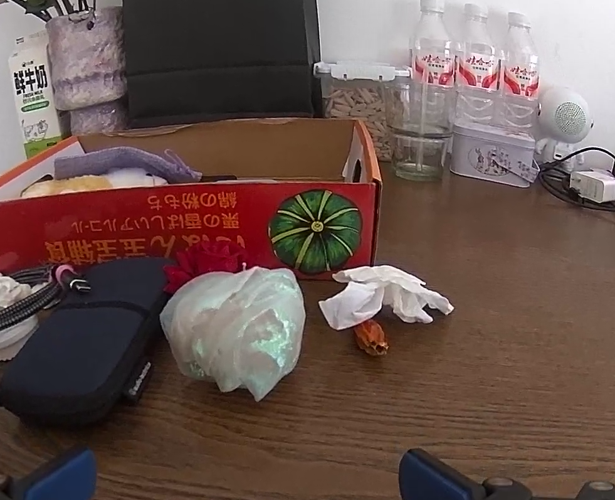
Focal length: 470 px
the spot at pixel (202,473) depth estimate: 17 cm.
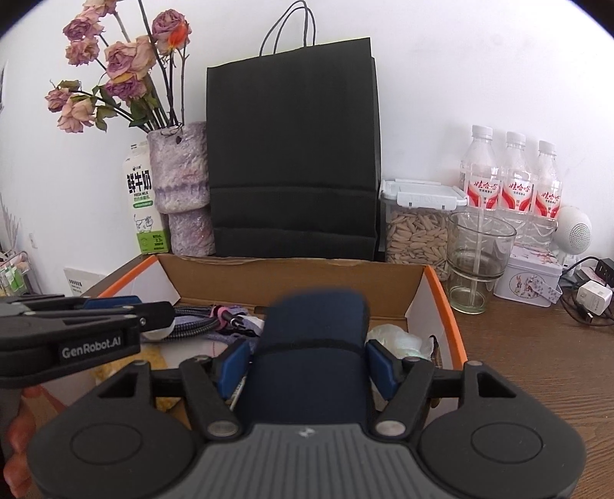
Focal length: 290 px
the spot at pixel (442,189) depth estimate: 36 cm.
